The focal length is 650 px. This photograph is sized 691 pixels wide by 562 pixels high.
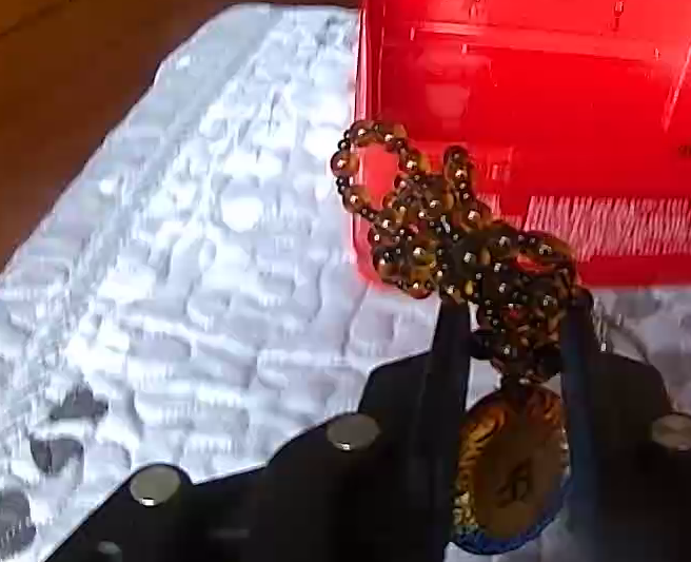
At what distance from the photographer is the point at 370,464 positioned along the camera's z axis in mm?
83

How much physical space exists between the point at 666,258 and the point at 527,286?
0.163m

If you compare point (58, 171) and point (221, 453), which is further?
point (58, 171)

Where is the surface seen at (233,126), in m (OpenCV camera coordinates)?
(-0.062, -0.080, 0.338)

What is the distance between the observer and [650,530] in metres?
0.069

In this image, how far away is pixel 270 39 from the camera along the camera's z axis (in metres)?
0.411

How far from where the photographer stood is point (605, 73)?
412 mm

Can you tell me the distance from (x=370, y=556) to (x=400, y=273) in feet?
0.202

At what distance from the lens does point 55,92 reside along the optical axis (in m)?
1.322

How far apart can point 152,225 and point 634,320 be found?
0.693 ft

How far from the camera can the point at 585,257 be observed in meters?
0.244

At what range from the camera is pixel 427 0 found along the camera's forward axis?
391 millimetres

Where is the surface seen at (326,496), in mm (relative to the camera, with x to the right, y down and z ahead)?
(-3, 26, 76)

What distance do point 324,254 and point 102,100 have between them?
1219 mm

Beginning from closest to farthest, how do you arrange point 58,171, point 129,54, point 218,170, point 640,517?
point 640,517
point 218,170
point 58,171
point 129,54

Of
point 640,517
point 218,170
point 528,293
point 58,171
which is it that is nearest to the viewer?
point 640,517

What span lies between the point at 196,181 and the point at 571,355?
0.239 m

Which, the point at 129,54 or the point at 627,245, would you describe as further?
the point at 129,54

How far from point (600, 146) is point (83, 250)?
282 millimetres

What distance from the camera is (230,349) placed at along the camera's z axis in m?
0.237

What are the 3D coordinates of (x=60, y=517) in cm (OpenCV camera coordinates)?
(-9.5, 7.8, 18.5)

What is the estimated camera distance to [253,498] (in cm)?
7.6

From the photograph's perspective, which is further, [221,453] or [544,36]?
[544,36]
